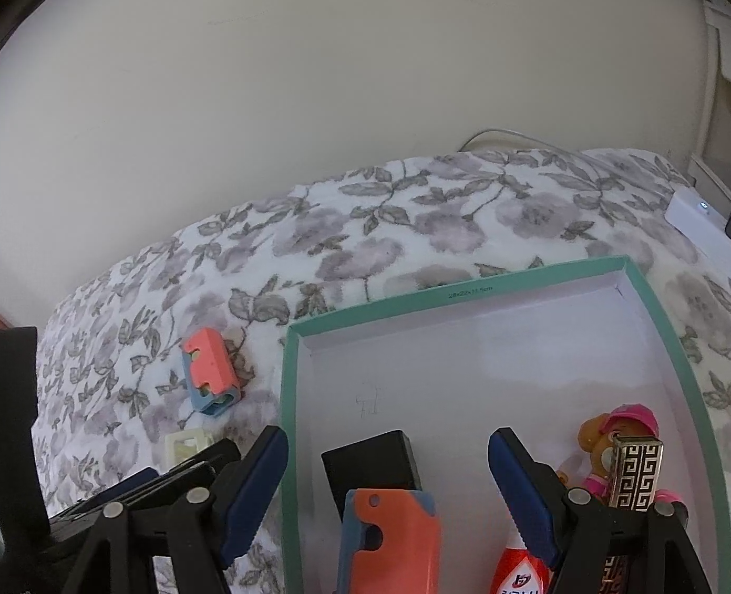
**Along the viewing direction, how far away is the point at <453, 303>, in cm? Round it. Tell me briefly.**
About 19 cm.

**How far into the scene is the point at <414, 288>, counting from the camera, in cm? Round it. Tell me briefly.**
The depth is 22 cm.

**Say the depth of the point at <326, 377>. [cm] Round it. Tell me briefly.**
It's about 20 cm away.

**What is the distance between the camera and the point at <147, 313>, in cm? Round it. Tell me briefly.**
Approximately 33 cm.

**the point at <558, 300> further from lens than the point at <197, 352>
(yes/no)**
No.

